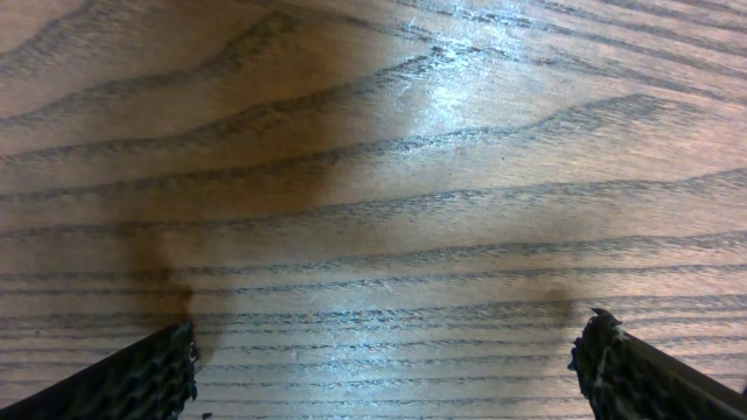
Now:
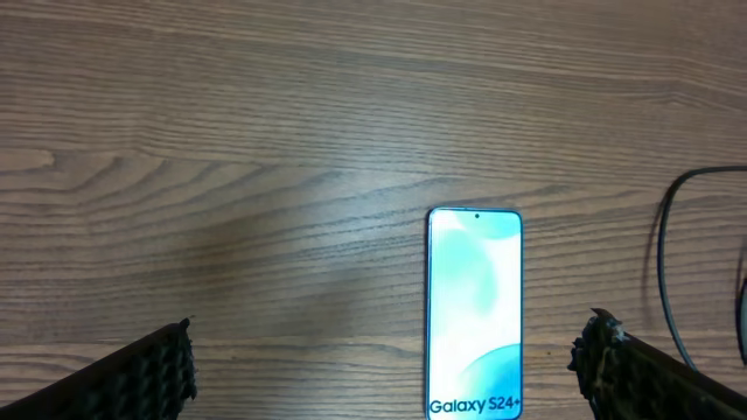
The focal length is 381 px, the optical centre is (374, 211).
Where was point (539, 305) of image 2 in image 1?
out of view
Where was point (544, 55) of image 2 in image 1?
out of view
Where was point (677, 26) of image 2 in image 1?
out of view
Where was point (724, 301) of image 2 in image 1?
out of view
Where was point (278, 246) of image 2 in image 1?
[431, 287]
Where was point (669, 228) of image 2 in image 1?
out of view
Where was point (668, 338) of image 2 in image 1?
out of view
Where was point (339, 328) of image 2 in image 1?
out of view
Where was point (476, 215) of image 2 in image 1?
out of view
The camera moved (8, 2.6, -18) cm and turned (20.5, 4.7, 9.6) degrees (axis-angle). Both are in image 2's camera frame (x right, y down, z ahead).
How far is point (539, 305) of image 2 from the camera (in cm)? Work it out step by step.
Match in image 1: out of view, so can't triangulate
Depth: about 30.0 cm
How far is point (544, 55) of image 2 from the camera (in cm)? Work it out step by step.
Match in image 1: out of view, so can't triangulate
Depth: about 31.5 cm
